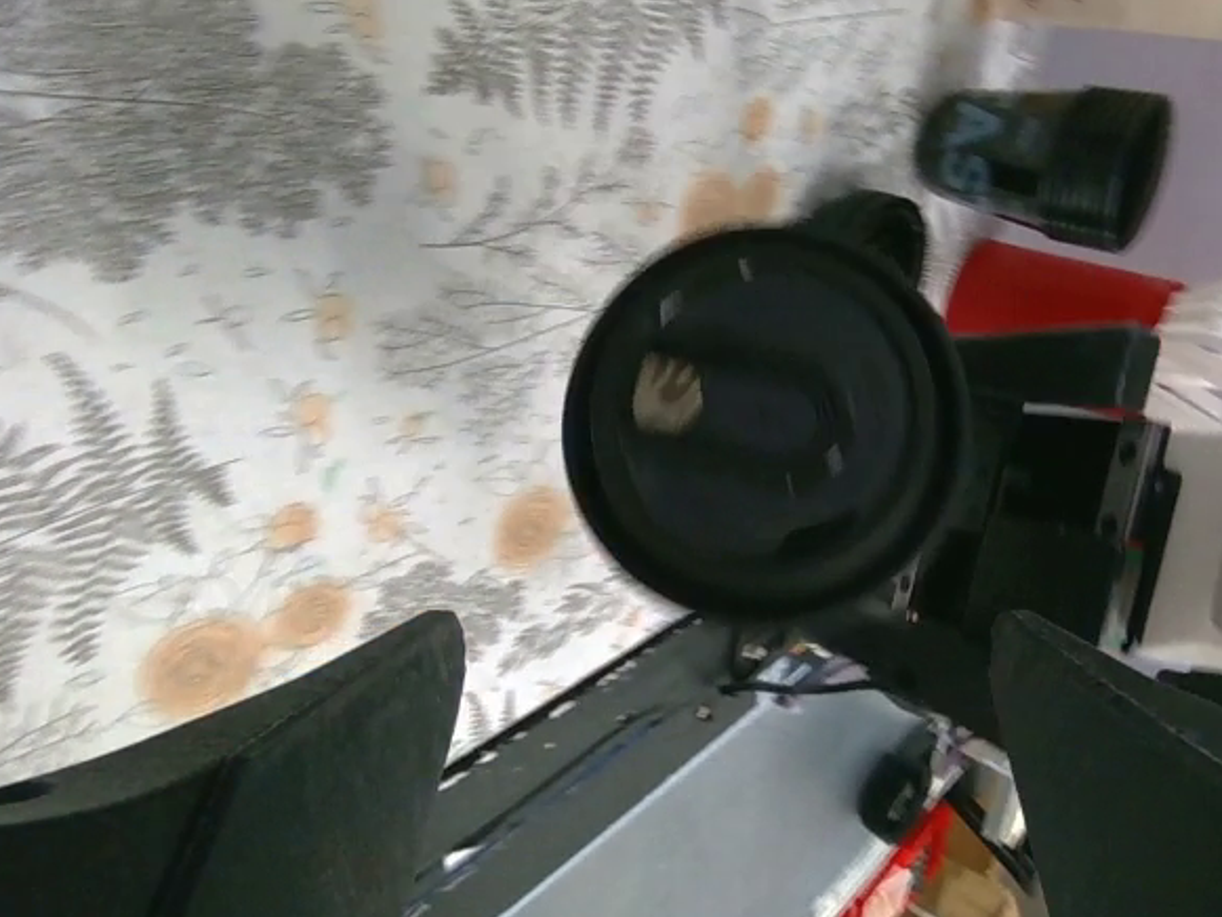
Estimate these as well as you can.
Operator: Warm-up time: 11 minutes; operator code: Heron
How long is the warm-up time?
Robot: 11 minutes
Operator: Do you know how wide the object located at (x=766, y=430) is (mm)?
Robot: 82
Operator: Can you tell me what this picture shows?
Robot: A round black object sits over a pale surface printed with grey ferns and orange circles, with dark gripper fingers in front and assorted clutter to the right.
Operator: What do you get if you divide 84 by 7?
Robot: Twelve
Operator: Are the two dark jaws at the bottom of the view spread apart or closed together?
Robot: They are spread apart.
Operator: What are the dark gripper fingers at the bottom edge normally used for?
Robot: Grasping and holding objects
Operator: Estimate how far from the lens the object located at (x=766, y=430) is. In mm, please.
Robot: 180
